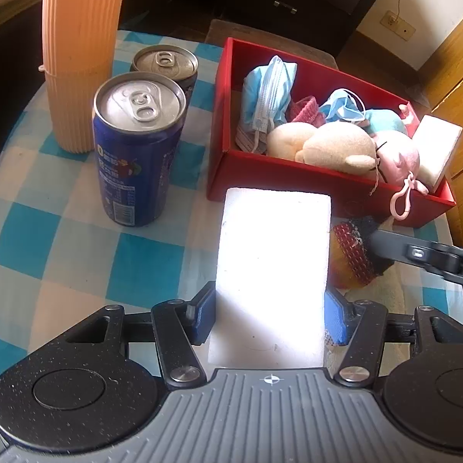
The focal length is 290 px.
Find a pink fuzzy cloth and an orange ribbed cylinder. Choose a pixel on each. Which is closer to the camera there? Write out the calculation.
Pink fuzzy cloth: pixel (305, 111), depth: about 28.3 cm
Orange ribbed cylinder: pixel (89, 11), depth: about 11.0 cm
Comparison: 11.0 < 28.3
Closer to the camera: orange ribbed cylinder
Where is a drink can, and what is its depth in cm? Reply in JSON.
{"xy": [172, 61], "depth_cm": 18.6}
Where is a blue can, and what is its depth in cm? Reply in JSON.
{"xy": [140, 110], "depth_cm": 13.2}
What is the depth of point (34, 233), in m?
0.17
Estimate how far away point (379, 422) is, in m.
0.04
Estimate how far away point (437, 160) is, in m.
0.30
